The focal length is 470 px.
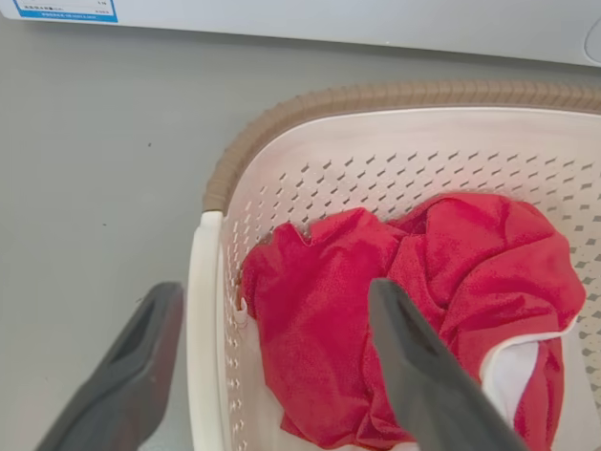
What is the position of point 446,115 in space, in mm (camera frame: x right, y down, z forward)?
(73, -56, 235)

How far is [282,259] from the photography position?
31.7cm

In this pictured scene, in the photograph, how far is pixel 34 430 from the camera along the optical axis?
29.1cm

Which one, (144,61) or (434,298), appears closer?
(434,298)

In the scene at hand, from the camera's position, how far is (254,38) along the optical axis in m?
0.393

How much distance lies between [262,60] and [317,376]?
25.6cm

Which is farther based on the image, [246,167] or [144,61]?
[144,61]

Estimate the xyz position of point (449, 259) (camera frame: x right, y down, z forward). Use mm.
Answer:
(93, 21, 295)

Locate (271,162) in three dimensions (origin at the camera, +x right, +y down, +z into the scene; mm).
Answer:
(-15, -31, 227)

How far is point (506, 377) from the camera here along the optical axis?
248 millimetres

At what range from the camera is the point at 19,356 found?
302 mm

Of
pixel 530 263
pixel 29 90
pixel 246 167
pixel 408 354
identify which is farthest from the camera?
pixel 29 90

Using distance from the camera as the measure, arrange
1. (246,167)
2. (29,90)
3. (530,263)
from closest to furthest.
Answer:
(246,167) → (530,263) → (29,90)

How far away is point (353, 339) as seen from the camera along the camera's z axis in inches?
12.17

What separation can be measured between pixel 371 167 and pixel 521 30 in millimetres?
196

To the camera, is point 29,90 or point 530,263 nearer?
point 530,263

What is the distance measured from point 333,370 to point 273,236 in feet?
0.311

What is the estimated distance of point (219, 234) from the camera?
191 millimetres

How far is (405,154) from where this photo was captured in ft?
0.868

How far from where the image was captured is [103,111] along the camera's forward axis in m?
0.357

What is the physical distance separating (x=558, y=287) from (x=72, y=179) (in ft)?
1.095

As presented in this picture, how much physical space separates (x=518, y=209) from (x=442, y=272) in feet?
0.215

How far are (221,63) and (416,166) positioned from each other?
0.648 feet
